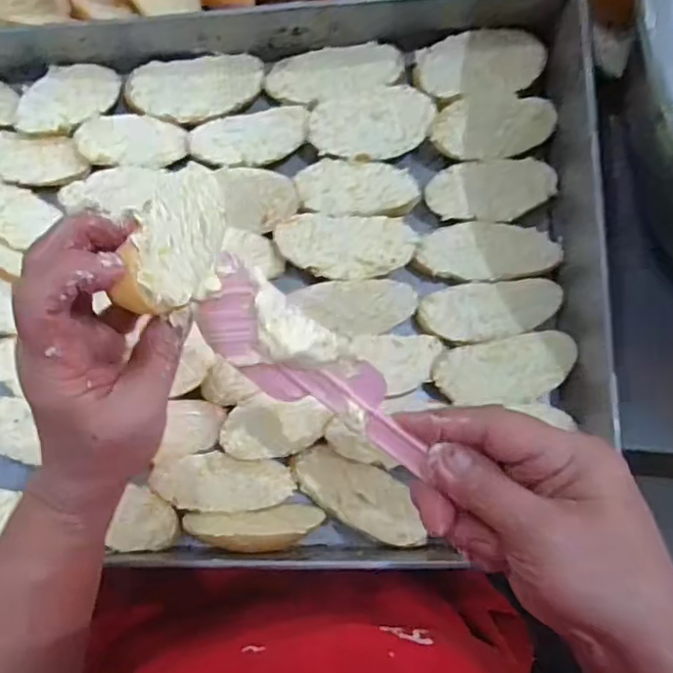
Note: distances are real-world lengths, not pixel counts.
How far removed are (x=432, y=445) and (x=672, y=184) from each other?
11.37 inches

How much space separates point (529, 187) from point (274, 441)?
240mm

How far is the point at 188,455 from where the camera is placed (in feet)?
1.29

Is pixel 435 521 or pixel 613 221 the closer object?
pixel 435 521

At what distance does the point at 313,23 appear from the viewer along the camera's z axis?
1.465 ft

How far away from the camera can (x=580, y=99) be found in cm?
44.3

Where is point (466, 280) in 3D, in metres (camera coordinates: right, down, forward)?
(0.079, -0.032, 0.438)

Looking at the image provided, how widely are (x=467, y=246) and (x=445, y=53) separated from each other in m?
0.14

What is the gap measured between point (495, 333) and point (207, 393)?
7.71 inches

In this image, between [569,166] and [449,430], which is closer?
[449,430]

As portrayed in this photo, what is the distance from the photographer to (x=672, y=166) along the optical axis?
1.517 feet

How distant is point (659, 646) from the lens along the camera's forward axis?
244mm

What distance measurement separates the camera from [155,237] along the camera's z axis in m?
0.25

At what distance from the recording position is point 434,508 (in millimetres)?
277

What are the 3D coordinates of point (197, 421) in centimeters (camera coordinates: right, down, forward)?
(-9.7, 6.0, 39.7)

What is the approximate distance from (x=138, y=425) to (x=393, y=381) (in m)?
0.21

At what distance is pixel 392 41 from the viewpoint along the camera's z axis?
465mm

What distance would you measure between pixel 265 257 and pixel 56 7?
0.803ft

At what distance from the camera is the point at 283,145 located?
0.44 meters

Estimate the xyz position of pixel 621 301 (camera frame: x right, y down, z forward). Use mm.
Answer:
(189, -17, 481)

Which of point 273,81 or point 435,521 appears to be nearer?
point 435,521

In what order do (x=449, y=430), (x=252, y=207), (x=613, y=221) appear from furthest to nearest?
(x=613, y=221) > (x=252, y=207) > (x=449, y=430)

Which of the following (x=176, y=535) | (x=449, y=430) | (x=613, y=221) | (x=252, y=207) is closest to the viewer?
(x=449, y=430)
